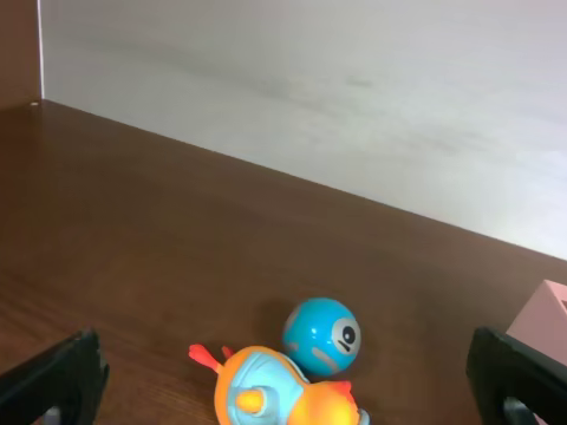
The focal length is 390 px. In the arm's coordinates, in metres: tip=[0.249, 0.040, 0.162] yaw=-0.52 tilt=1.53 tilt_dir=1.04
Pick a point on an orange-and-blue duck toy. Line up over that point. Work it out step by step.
Orange-and-blue duck toy: at (267, 396)
Where the gripper would land: below the picture
Error right in the picture ≈ 0.018 m
Error up in the picture ≈ 0.076 m
Picture right, in the arm's axes = (cos(yaw), sin(yaw)) = (cos(-0.52), sin(-0.52)) = (0.868, -0.497)
Picture up, in the arm's axes = (-sin(yaw), cos(yaw)) = (0.497, 0.868)
Move = error right × picture right + error up × picture up = 0.018 × (0.868, -0.497) + 0.076 × (0.497, 0.868) = (0.053, 0.057) m
Target = tip + move = (0.249, 0.040) + (0.053, 0.057) = (0.302, 0.097) m
Distance to move = √(0.053² + 0.057²) = 0.078 m
Lined up already (within 0.02 m)? 0.078 ≥ 0.02, so no
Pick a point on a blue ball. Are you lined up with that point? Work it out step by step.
Blue ball: at (321, 329)
Where the gripper would land: below the picture
Error right in the picture ≈ 0.053 m
Error up in the picture ≈ 0.134 m
Picture right, in the arm's axes = (cos(yaw), sin(yaw)) = (cos(-0.52), sin(-0.52)) = (0.868, -0.497)
Picture up, in the arm's axes = (-sin(yaw), cos(yaw)) = (0.497, 0.868)
Move = error right × picture right + error up × picture up = 0.053 × (0.868, -0.497) + 0.134 × (0.497, 0.868) = (0.113, 0.090) m
Target = tip + move = (0.249, 0.040) + (0.113, 0.090) = (0.362, 0.130) m
Distance to move = √(0.113² + 0.090²) = 0.144 m
Lined up (within 0.02 m)? 0.144 ≥ 0.02, so no
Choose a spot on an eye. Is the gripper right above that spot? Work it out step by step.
Eye: at (345, 331)
Where the gripper would land: below the picture
Error right in the picture ≈ 0.071 m
Error up in the picture ≈ 0.135 m
Picture right, in the arm's axes = (cos(yaw), sin(yaw)) = (cos(-0.52), sin(-0.52)) = (0.868, -0.497)
Picture up, in the arm's axes = (-sin(yaw), cos(yaw)) = (0.497, 0.868)
Move = error right × picture right + error up × picture up = 0.071 × (0.868, -0.497) + 0.135 × (0.497, 0.868) = (0.129, 0.082) m
Target = tip + move = (0.249, 0.040) + (0.129, 0.082) = (0.378, 0.122) m
Distance to move = √(0.129² + 0.082²) = 0.153 m
Lined up (within 0.02 m)? 0.153 ≥ 0.02, so no
